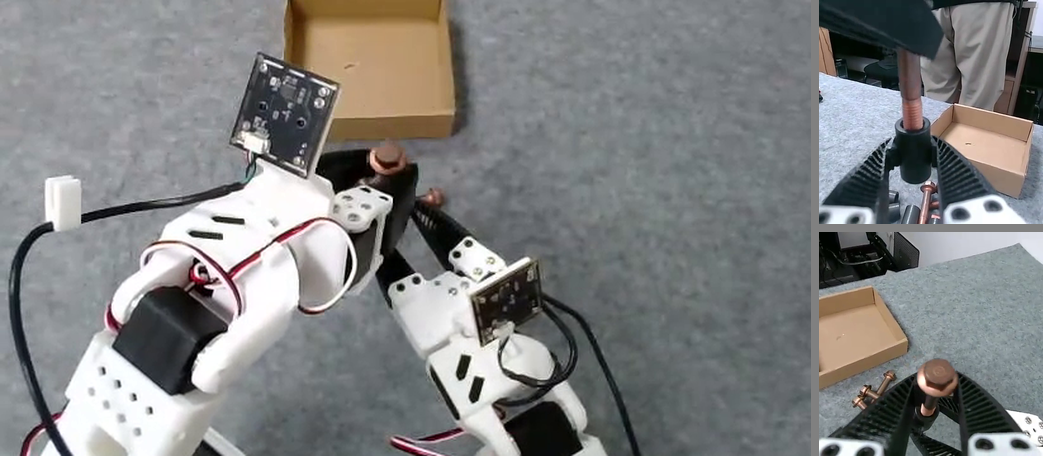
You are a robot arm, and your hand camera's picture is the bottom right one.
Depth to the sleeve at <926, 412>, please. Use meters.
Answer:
0.135 meters
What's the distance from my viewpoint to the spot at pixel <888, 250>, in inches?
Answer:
57.9 inches
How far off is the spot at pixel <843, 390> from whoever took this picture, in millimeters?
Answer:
351 millimeters
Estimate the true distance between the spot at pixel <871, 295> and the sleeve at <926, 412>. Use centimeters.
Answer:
37.3 centimeters
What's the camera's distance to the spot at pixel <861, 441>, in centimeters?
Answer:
7.8 centimeters
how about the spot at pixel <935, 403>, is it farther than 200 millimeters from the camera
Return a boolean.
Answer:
false
